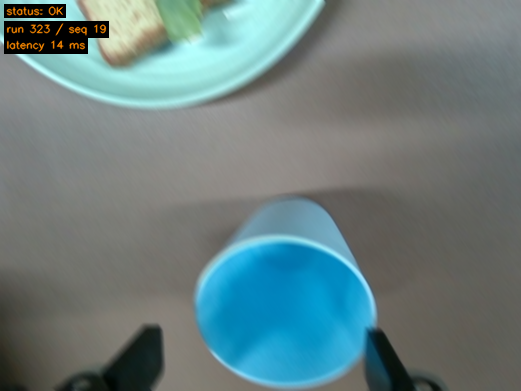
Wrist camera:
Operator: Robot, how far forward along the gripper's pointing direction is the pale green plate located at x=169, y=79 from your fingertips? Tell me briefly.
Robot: 27mm along the approach axis.
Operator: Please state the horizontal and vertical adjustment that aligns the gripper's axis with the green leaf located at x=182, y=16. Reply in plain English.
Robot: Needs 35mm left and 150mm up to point at the green leaf located at x=182, y=16.
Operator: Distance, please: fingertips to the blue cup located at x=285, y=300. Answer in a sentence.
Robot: Distance is 47mm.
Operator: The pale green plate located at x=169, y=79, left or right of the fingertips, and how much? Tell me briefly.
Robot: Maybe 51mm left.
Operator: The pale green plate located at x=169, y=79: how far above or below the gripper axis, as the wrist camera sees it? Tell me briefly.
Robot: Estimate: 133mm up.
